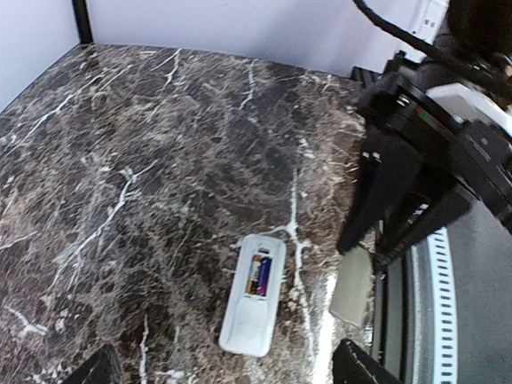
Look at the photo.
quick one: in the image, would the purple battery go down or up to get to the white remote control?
Down
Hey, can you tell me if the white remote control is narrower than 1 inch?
No
